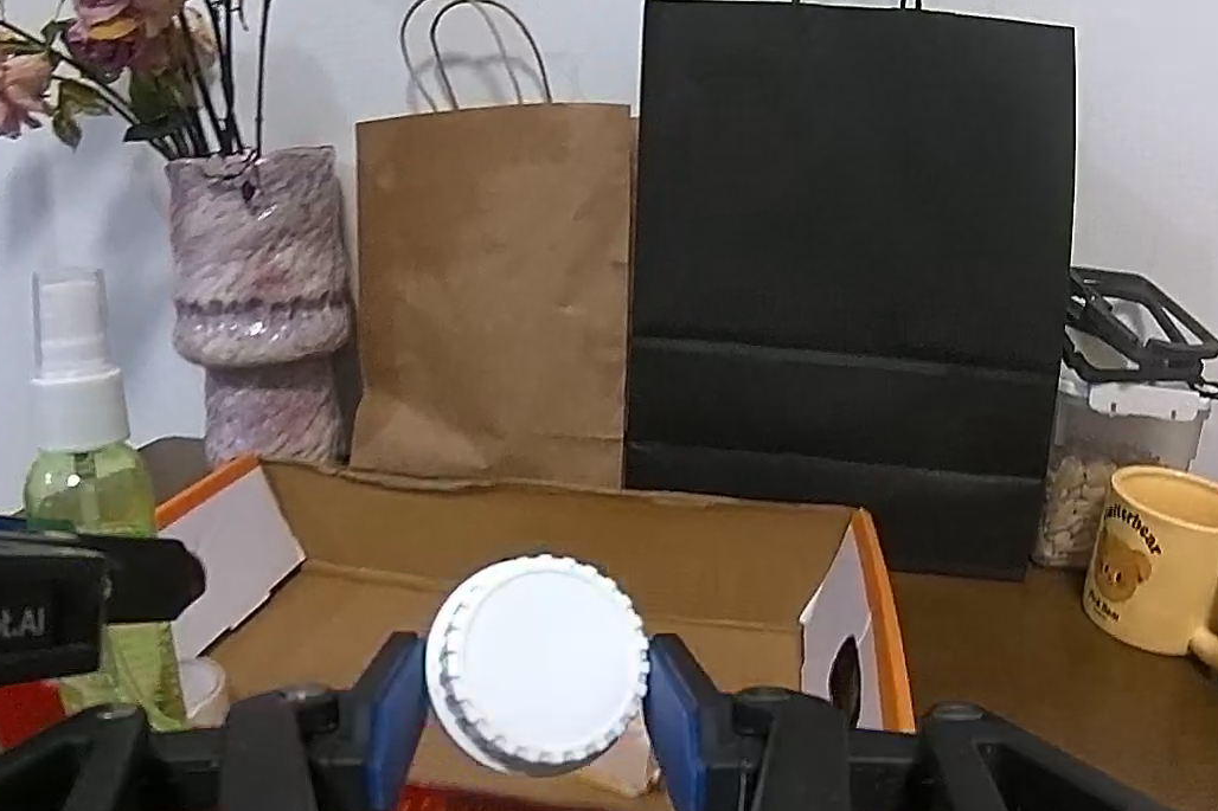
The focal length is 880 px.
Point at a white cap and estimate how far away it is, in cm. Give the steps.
Location: (536, 647)
Endpoints: (536, 555), (536, 774)
Apparent size = 774 - 555 = 219 px
Real size ~ 3.6 cm
Depth = focal length * real size / apparent size = 880 * 3.6 / 219 = 14.5 cm
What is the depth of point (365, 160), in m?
0.614
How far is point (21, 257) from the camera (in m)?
0.788
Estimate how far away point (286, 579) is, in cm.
48.6
